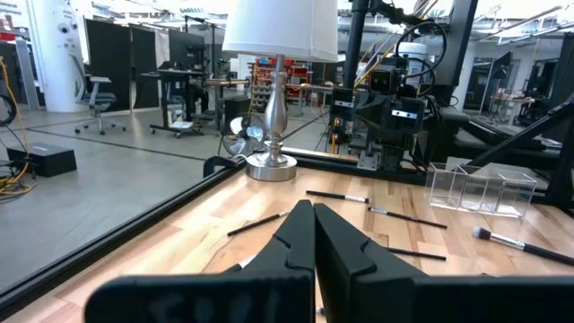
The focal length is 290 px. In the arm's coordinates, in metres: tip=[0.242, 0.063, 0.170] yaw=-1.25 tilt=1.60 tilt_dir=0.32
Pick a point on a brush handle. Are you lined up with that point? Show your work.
Brush handle: pixel (531, 249)
Spot straight below the gripper: below the picture
Offset right in the picture ≈ 0.324 m
Offset up in the picture ≈ 0.233 m
Picture right, in the arm's axes = (cos(yaw), sin(yaw)) = (cos(-1.25), sin(-1.25)) = (0.315, -0.949)
Picture up, in the arm's axes = (-sin(yaw), cos(yaw)) = (0.949, 0.315)
Move = offset right · picture right + offset up · picture up = 0.324 · (0.315, -0.949) + 0.233 · (0.949, 0.315) = (0.323, -0.234) m
Goal = tip + move = (0.242, 0.063) + (0.323, -0.234) = (0.565, -0.171) m
Distance to move = √(0.323² + (-0.234)²) = 0.399 m
Lined up (within 0.02 m)? 0.399 ≥ 0.02, so no
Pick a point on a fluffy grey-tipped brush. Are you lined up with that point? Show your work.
Fluffy grey-tipped brush: pixel (481, 233)
Spot straight below the gripper: below the picture
Offset right in the picture ≈ 0.274 m
Offset up in the picture ≈ 0.264 m
Picture right, in the arm's axes = (cos(yaw), sin(yaw)) = (cos(-1.25), sin(-1.25)) = (0.315, -0.949)
Picture up, in the arm's axes = (-sin(yaw), cos(yaw)) = (0.949, 0.315)
Move = offset right · picture right + offset up · picture up = 0.274 · (0.315, -0.949) + 0.264 · (0.949, 0.315) = (0.337, -0.177) m
Goal = tip + move = (0.242, 0.063) + (0.337, -0.177) = (0.579, -0.114) m
Distance to move = √(0.337² + (-0.177)²) = 0.381 m
Lined up (within 0.02 m)? 0.381 ≥ 0.02, so no
